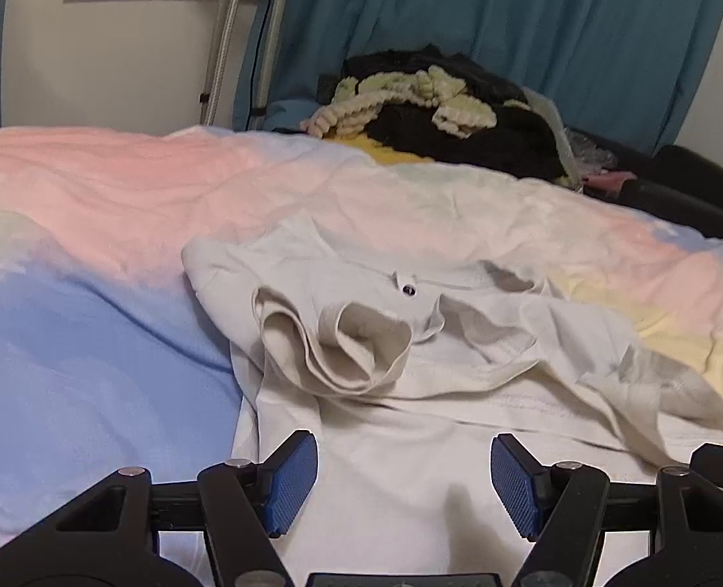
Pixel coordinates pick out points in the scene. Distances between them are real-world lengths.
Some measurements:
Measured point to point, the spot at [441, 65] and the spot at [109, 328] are 53 in apart.
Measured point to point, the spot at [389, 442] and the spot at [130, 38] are 65 in apart.
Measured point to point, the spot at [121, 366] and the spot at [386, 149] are 43 in apart.
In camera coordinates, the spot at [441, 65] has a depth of 53 in.
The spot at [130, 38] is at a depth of 52 in.
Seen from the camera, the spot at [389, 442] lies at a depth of 9 in.
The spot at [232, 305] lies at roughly 10 in from the camera.
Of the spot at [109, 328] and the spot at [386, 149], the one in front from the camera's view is the spot at [109, 328].
